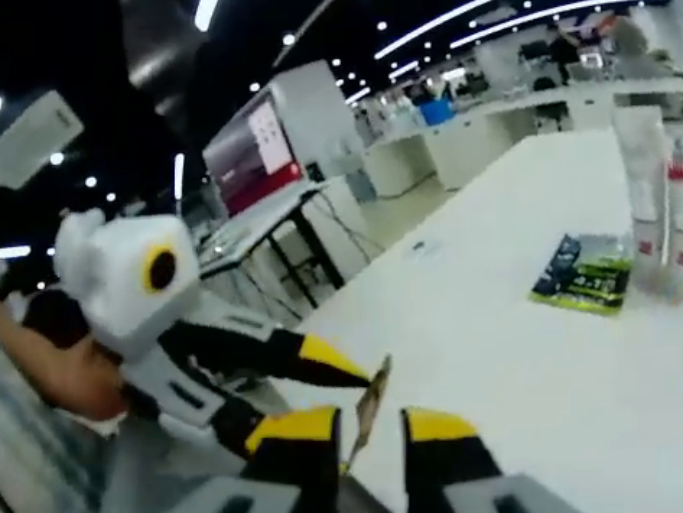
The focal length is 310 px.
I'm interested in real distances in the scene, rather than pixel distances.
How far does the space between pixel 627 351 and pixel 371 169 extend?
393.3cm

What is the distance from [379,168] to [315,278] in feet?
6.693

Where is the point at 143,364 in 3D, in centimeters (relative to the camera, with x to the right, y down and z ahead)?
(-11.3, 5.8, 13.5)

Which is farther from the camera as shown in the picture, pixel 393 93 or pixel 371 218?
pixel 393 93

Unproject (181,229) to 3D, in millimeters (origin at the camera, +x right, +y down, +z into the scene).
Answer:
(-93, -17, 157)

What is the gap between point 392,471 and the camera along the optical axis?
8.10 inches

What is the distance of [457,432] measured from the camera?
0.260 ft

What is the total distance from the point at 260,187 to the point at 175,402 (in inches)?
24.36

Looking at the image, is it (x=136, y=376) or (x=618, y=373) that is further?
(x=618, y=373)

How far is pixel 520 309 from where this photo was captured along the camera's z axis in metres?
0.290

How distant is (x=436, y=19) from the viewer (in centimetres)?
385.7

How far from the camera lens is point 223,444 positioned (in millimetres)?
123

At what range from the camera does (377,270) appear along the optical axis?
1.841ft

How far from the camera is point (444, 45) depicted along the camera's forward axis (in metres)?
4.429

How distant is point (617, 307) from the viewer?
0.205 m

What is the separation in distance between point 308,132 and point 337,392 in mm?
4662

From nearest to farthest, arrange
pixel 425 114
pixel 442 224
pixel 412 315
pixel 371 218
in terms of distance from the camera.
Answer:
pixel 412 315, pixel 442 224, pixel 425 114, pixel 371 218

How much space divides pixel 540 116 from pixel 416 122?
1595 mm

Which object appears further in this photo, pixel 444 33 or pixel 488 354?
pixel 444 33

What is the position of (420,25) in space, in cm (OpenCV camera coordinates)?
(126.0, -414.4, 407.7)

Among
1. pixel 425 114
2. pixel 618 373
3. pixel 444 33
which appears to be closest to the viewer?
pixel 618 373

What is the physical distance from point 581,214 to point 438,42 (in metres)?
5.833

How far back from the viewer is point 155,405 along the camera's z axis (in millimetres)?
121
